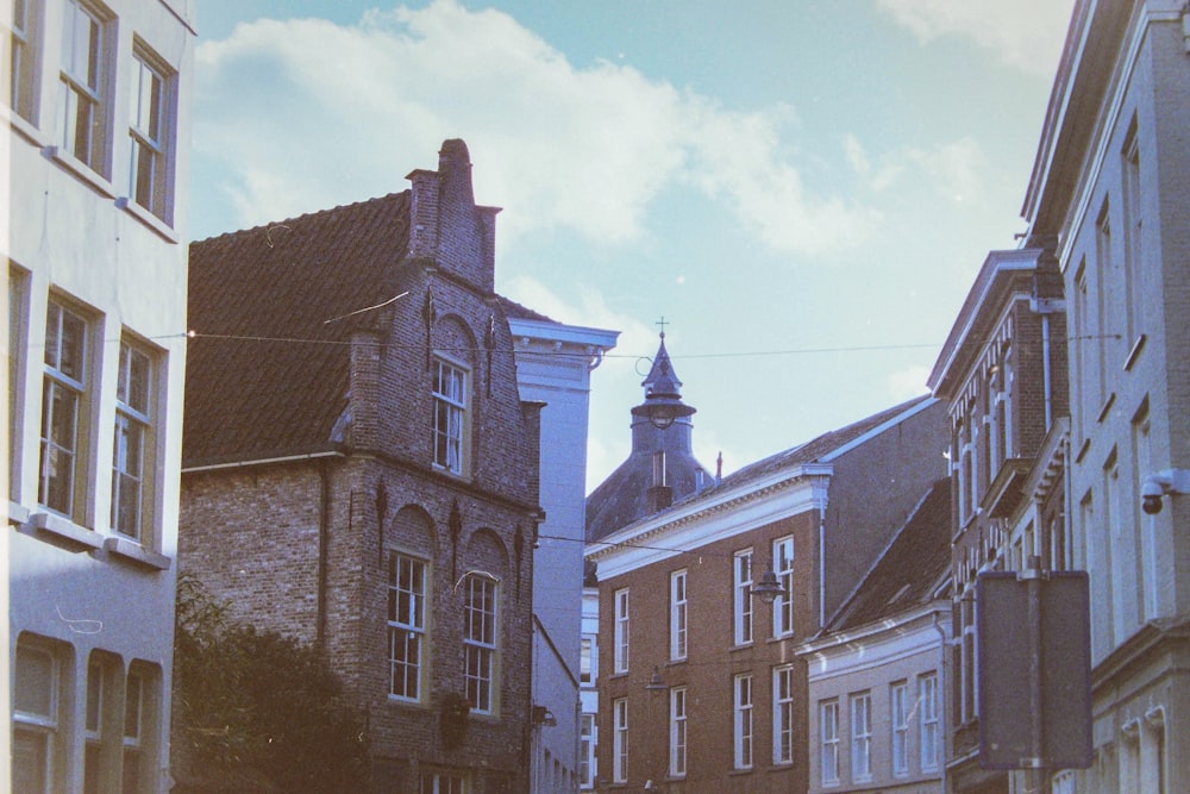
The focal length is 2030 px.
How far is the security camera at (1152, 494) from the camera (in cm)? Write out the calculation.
Edges: (1152, 474), (1152, 515)
Physical size ≈ 37.1 cm
Apparent size = 515 - 474 = 41 px
Depth = focal length · physical size / apparent size = 2030 · 37.1 / 41 = 1836.9 cm
